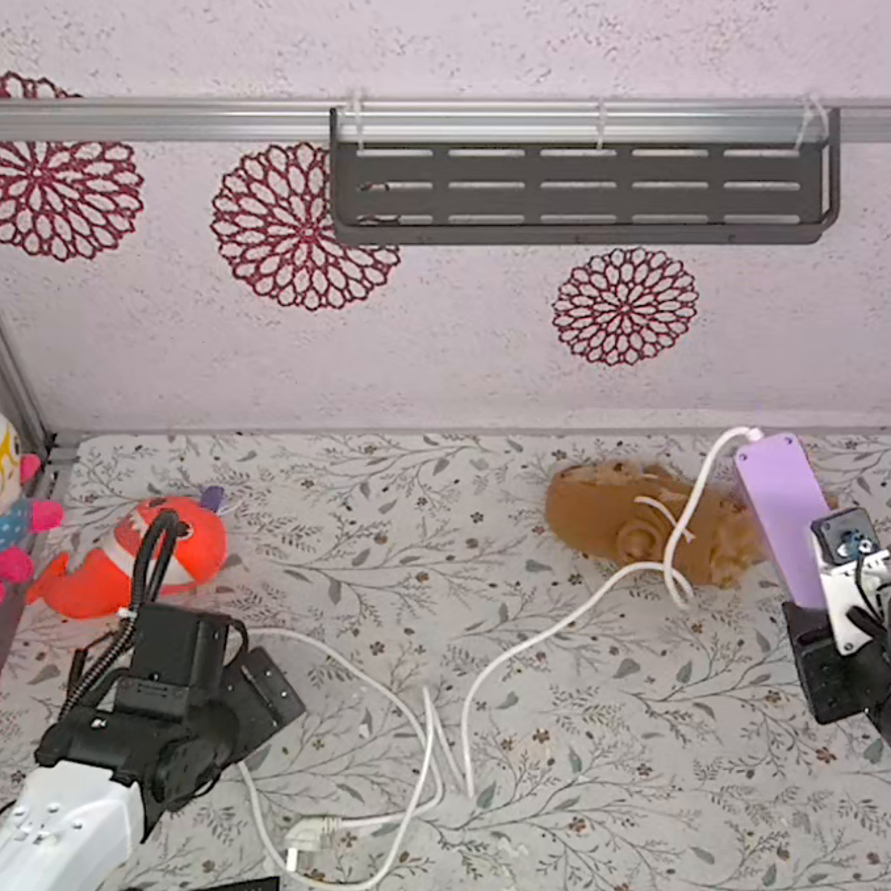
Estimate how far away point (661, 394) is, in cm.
125.1
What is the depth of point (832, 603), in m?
0.646
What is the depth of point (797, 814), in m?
0.925
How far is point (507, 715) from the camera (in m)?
0.996
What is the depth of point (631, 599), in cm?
108.7
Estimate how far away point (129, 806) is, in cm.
56.2
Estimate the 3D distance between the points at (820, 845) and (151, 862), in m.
0.616
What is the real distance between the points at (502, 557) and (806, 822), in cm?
42.1
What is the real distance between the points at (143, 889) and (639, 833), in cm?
45.5
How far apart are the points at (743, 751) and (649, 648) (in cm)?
14.2
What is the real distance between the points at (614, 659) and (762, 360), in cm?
44.4
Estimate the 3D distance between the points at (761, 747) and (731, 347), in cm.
48.9
